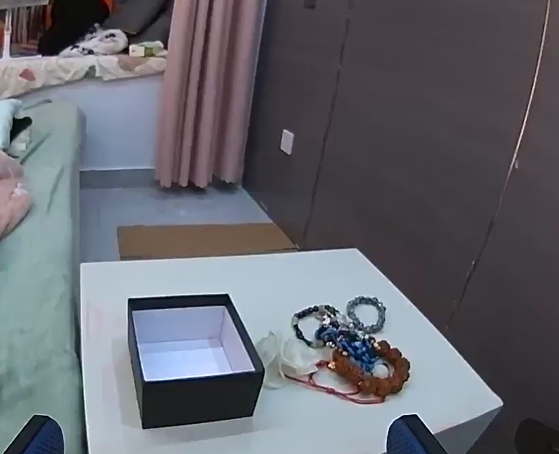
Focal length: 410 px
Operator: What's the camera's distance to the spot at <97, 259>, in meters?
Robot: 1.326 meters.
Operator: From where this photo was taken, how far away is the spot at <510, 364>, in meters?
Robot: That's 0.751 meters.
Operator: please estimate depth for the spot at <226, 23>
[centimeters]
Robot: Approximately 166.3 centimeters.
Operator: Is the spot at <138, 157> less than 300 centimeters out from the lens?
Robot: Yes
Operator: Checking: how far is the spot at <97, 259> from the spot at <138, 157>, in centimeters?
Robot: Around 75.2 centimeters.
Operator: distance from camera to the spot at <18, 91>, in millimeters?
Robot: The spot at <18, 91> sits about 1517 millimeters away.
